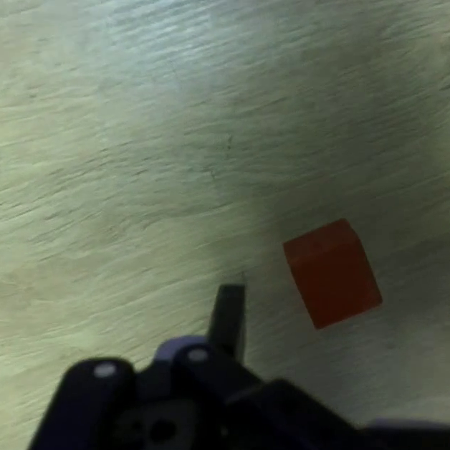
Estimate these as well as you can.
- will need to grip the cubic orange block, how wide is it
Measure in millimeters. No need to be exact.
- 39 mm.
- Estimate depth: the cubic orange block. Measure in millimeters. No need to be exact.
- 273 mm.
